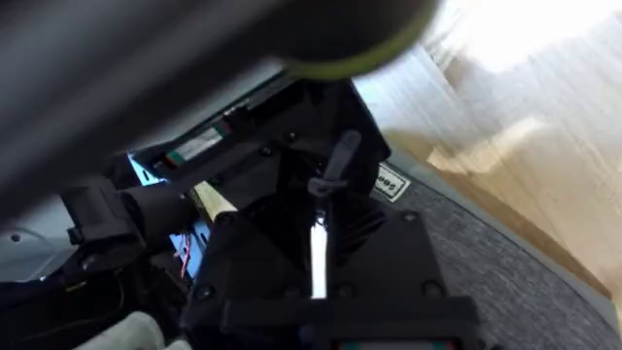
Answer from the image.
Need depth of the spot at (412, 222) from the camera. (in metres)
0.153 metres
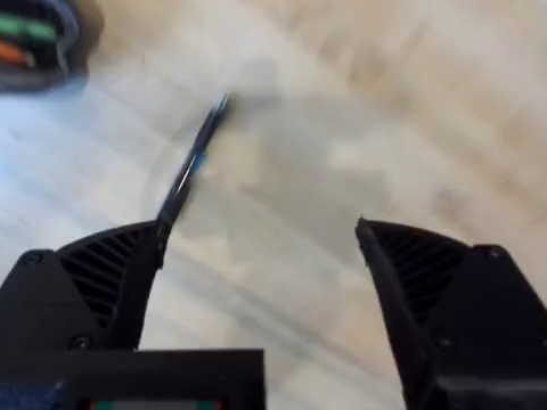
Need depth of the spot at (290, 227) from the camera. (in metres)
0.408 metres
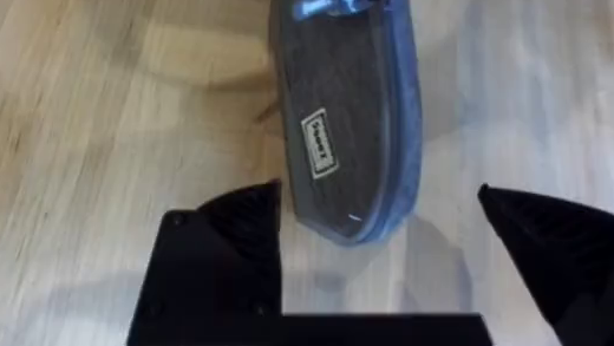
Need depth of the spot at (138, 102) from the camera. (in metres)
0.280 metres
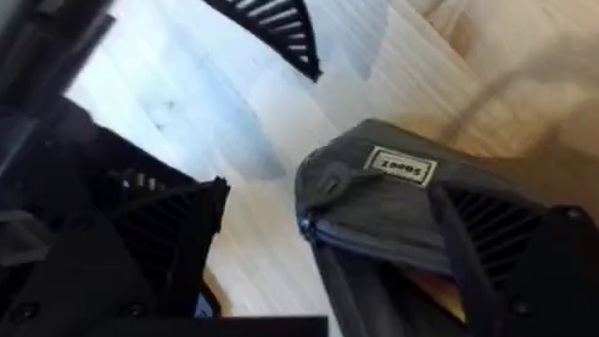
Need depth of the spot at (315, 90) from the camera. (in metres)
0.317 metres
